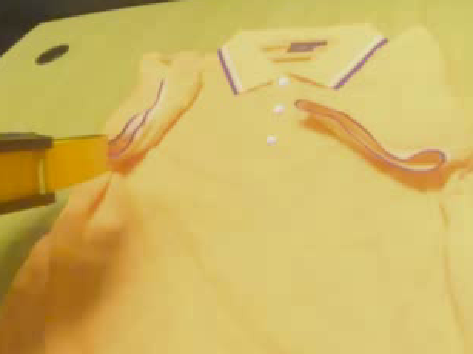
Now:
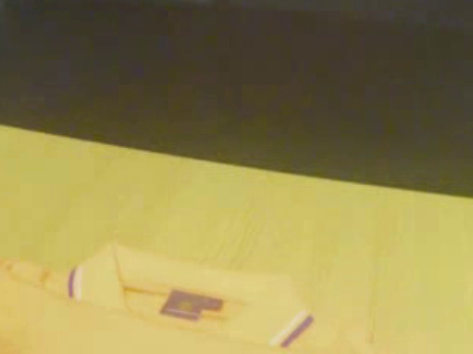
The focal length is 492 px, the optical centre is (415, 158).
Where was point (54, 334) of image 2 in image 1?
[217, 76]
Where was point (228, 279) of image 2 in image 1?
[327, 30]
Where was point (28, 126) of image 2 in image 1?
[143, 3]
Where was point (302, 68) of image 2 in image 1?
out of view
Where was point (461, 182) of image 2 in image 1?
out of view
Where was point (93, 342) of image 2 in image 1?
[247, 71]
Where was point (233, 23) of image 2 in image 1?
out of view
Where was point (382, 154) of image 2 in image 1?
out of view
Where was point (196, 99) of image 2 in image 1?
out of view
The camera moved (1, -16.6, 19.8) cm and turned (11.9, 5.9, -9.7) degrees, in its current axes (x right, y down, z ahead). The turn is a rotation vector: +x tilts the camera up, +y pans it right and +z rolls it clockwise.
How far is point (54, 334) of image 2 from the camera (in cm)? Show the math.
Same point in image 1: (217, 76)
Lens distortion: too large to triangulate
Depth ~ 23.9 cm
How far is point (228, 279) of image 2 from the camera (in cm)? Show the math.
Same point in image 1: (327, 30)
Lens distortion: too large to triangulate
Depth ~ 32.2 cm
